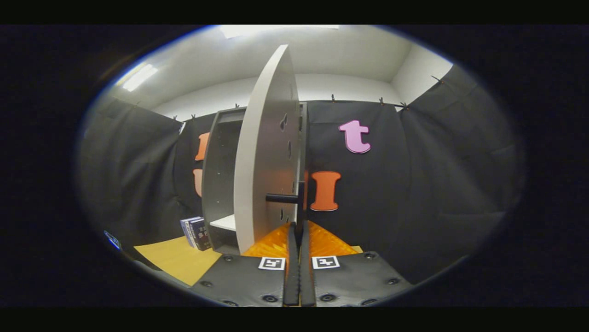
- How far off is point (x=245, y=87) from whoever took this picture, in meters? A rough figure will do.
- 1.37 meters
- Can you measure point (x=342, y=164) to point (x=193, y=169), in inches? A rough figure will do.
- 46 inches
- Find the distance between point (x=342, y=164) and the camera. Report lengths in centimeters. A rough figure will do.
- 90 centimeters
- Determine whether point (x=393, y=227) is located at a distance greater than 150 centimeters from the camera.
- No
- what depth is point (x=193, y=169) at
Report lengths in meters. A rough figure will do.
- 1.07 meters
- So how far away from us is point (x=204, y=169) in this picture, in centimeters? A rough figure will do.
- 54 centimeters
